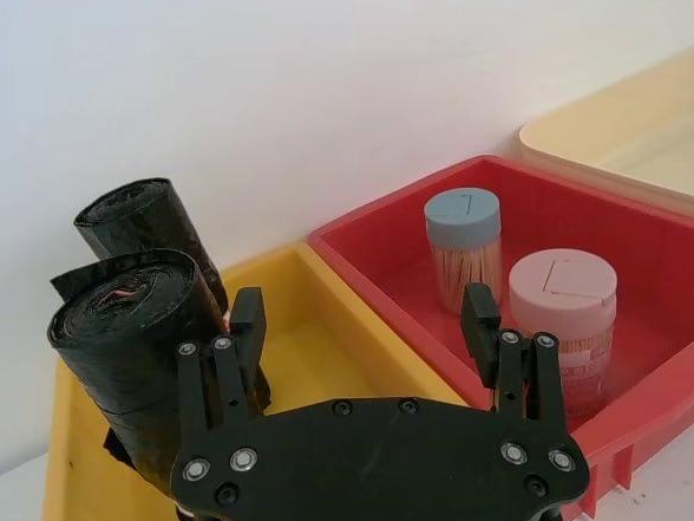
Of the two, the upright garbage bag at (109, 325) and the spot at (64, 507), the farther is the spot at (64, 507).
The distance from the camera to the yellow bin at (316, 349) comes out to 0.344 m.
The spot at (361, 78) sits 0.332 m from the camera.
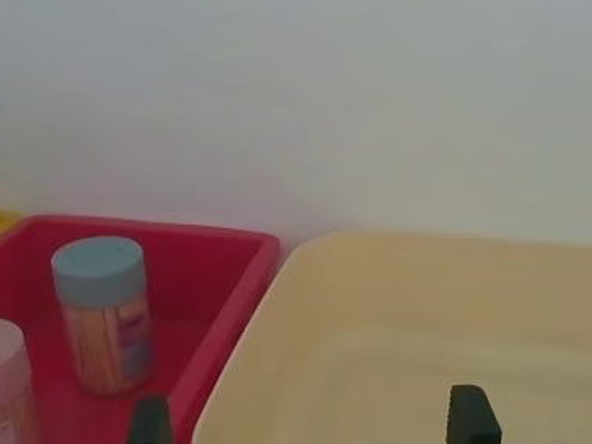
Of the two, the spot at (48, 438) and the spot at (400, 353), the farther is the spot at (400, 353).
The distance from the camera to the spot at (209, 124) comes out to 0.409 m.
The spot at (43, 395) sits 0.359 m from the camera.
